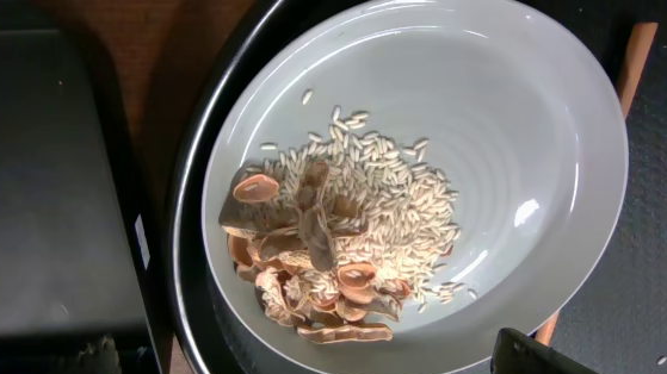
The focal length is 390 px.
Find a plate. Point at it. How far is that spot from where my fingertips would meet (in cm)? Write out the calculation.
Where the fingertips would meet: at (305, 352), depth ~ 9.5 cm
Plate: at (470, 75), depth ~ 16.4 cm
Ahead = object depth - fingertip depth = 16.4 - 9.5 = 6.9 cm
Right of the fingertips ~ 7.0 cm
Down from the fingertips ~ -9.3 cm
Straight-line distance = sqrt(ahead**2 + right**2 + down**2) = sqrt(6.9**2 + 7.0**2 + (-9.3)**2) = 13.5 cm
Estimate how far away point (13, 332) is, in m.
0.205
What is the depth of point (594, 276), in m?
0.214
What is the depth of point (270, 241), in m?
0.170
